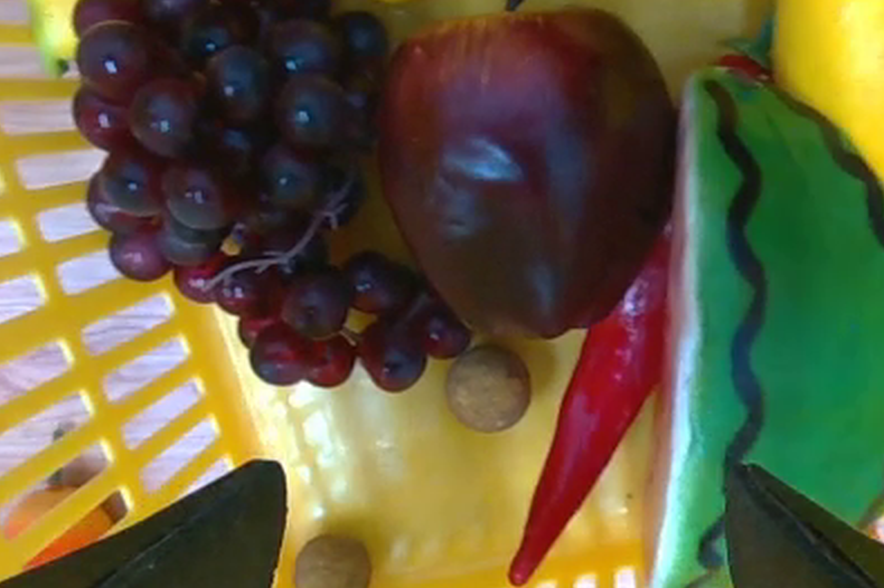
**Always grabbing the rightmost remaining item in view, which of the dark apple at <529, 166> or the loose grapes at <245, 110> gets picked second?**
The loose grapes.

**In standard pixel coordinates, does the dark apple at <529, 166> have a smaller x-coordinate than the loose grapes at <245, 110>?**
No.

